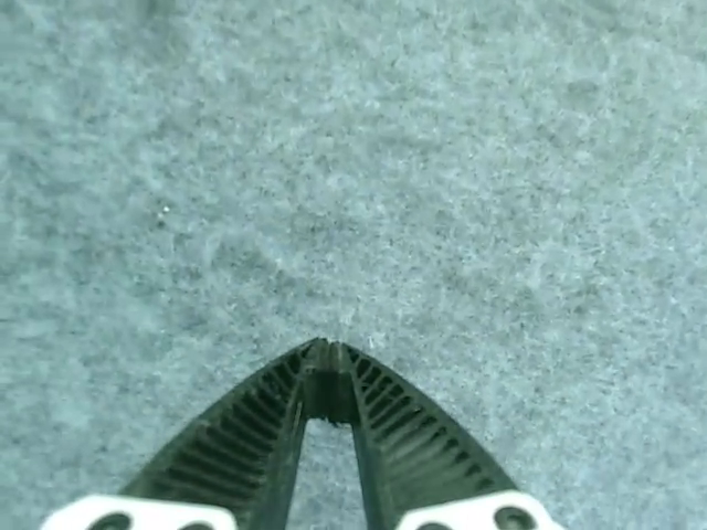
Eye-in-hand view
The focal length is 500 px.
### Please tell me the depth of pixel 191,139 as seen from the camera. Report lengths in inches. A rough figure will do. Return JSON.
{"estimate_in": 5}

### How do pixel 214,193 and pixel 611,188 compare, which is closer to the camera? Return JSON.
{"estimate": "pixel 214,193"}

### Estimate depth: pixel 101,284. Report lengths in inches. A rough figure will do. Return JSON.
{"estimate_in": 5}

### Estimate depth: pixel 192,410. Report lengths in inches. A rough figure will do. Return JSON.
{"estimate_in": 5}

